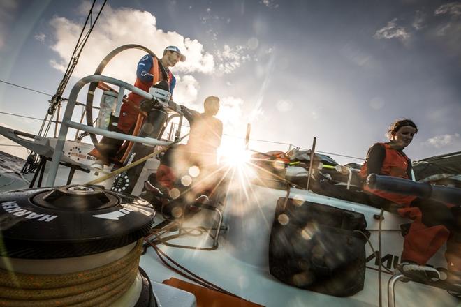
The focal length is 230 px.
Operator: Work out which of the spot at pixel (x=113, y=144) and the steering wheel is closer to the camera.
Robot: the steering wheel
Operator: Could you estimate how far the sailor in red jacket near (x=413, y=208) is from the camera, in metres?
Robot: 1.84 metres
Operator: what depth is the spot at pixel (x=265, y=211) at
Give it in metres.
Robot: 1.91 metres
Operator: How far is the steering wheel near (x=100, y=72) located from the spot at pixel (x=416, y=251), in metres?
Robot: 3.06 metres
Operator: The spot at pixel (x=15, y=245) and the spot at pixel (x=416, y=251): how much farther off is the second one, in metres?
Robot: 1.09 metres
Operator: Q: distance between the sailor in red jacket near (x=413, y=208) and the spot at pixel (x=113, y=144), in metres?
Robot: 2.85 metres
Operator: Using depth, how far is the spot at pixel (x=265, y=211) from the spot at pixel (x=15, y=245), in metres?
Robot: 1.56 metres
